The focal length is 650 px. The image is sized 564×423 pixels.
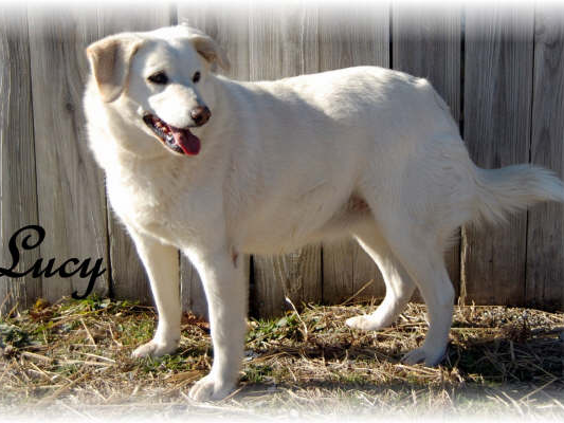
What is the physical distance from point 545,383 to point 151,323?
2273 millimetres

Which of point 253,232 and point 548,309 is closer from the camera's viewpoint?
point 253,232

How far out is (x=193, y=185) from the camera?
2965 millimetres

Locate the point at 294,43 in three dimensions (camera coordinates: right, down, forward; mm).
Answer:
(76, -1001, 3851)

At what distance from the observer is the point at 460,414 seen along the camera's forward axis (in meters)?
3.07

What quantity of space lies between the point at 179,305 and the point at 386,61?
1.89 metres

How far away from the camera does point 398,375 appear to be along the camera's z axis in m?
3.39

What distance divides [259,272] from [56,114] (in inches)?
62.2

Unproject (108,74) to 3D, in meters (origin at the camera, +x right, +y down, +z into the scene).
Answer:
(-0.75, -0.60, 2.81)

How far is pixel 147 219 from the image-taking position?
3011 millimetres

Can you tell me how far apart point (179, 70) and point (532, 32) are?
2.23 m

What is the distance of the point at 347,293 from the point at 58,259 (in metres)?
1.87

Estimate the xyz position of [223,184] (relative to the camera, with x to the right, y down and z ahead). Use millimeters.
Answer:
(-276, -128, 3060)

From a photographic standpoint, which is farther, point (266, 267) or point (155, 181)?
point (266, 267)

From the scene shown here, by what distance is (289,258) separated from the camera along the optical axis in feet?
13.5

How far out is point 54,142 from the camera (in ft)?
12.9

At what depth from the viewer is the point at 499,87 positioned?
3873 millimetres

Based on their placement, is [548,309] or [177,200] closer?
[177,200]

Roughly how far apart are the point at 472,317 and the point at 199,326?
1690 mm

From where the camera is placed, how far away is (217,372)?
10.5ft

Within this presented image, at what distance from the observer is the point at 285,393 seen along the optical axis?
322cm
